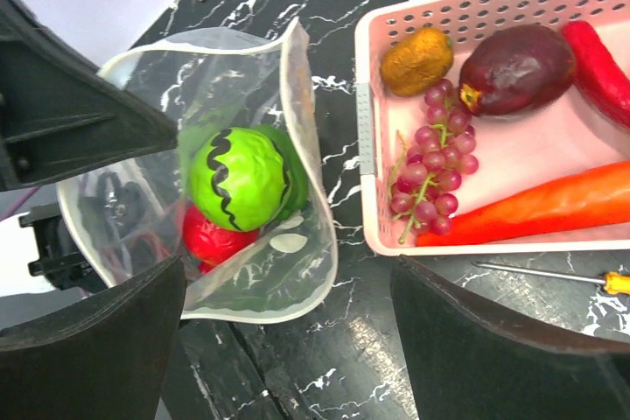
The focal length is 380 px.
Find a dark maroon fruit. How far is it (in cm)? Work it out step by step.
Location: (517, 69)
Endpoints: (502, 30), (531, 109)
Span in pixels = sqrt((531 - 502)**2 + (109 - 30)**2) = 84 px
Real span ~ 6.6 cm
Depth = focal length * real span / span in pixels = 380 * 6.6 / 84 = 29.9 cm
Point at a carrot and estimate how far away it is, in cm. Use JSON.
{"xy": [559, 204], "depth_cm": 28.4}
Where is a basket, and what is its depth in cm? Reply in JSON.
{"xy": [364, 131], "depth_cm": 30.8}
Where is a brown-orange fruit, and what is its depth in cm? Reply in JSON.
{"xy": [416, 59], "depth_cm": 32.4}
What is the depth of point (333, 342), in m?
0.375
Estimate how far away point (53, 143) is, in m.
0.175
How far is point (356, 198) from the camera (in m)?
0.388
